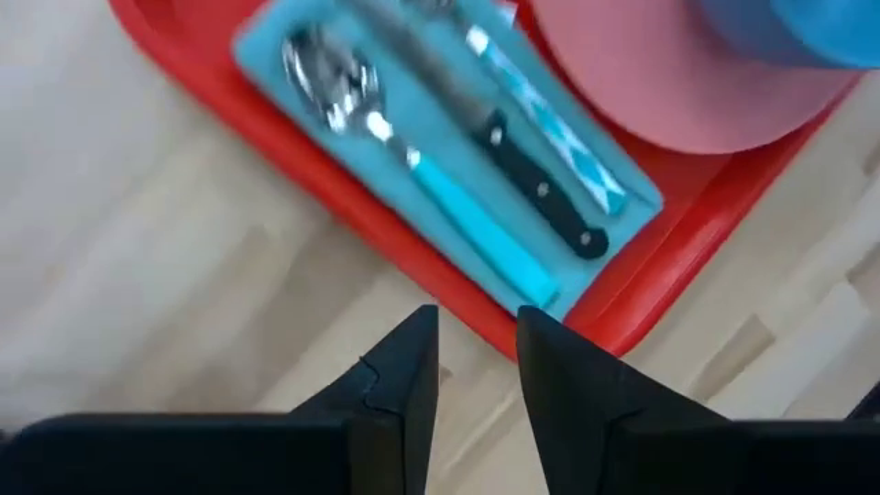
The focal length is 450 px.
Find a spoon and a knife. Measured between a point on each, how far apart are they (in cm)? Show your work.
Spoon: at (332, 73), depth ≈ 22.6 cm
Knife: at (481, 118), depth ≈ 24.5 cm
Difference in the image plane ≈ 8.0 cm
Depth difference = 24.5 − 22.6 = 1.9 cm
Distance = √(difference in the image plane² + depth difference²) = √(8.0² + 1.9²) = 8.2 cm
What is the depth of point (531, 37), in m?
0.255
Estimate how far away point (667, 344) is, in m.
0.305
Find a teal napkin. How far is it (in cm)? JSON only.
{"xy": [420, 118], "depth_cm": 23.7}
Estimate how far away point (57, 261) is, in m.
0.226
